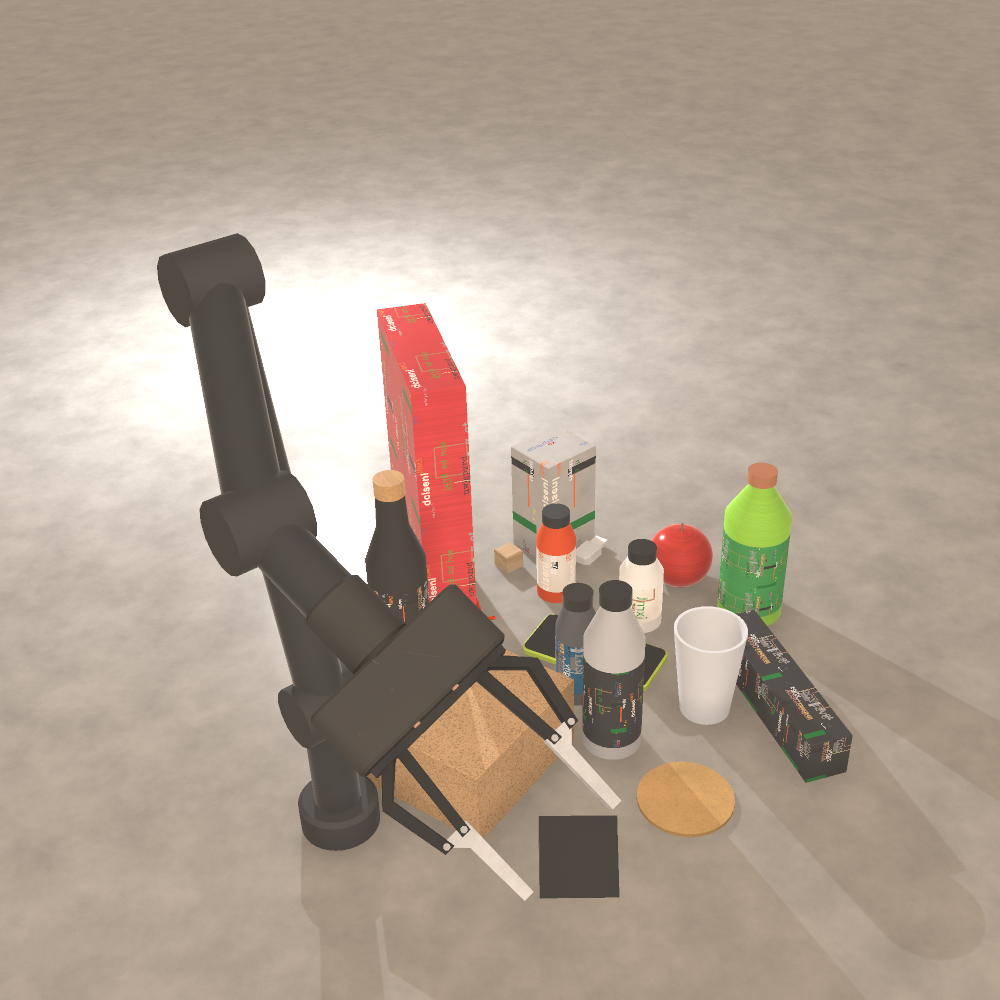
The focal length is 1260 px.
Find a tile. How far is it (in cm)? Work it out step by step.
Location: (578, 857)
Edges: (578, 816), (579, 897)
Apparent size = √((579 − 578)² + (897 − 816)²) = 81 px
Actual size ≈ 5.0 cm
Distance = focal length × actual size / apparent size = 1260 × 5.0 / 81 = 77.8 cm
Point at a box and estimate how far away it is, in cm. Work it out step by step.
Location: (791, 705)
Edges: (746, 643), (839, 773)
Apparent size = √((839 − 746)² + (773 − 643)²) = 160 px
Actual size ≈ 15.6 cm
Distance = focal length × actual size / apparent size = 1260 × 15.6 / 160 = 122.8 cm
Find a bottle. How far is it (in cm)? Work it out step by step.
Location: (613, 675)
Edges: (583, 669), (643, 670)
Apparent size = √((643 − 583)² + (670 − 669)²) = 60 px
Actual size ≈ 5.4 cm
Distance = focal length × actual size / apparent size = 1260 × 5.4 / 60 = 113.4 cm
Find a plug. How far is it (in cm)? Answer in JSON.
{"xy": [590, 550], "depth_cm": 146.0}
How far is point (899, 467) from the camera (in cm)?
161.5
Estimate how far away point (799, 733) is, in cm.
115.9
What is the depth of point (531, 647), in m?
1.327
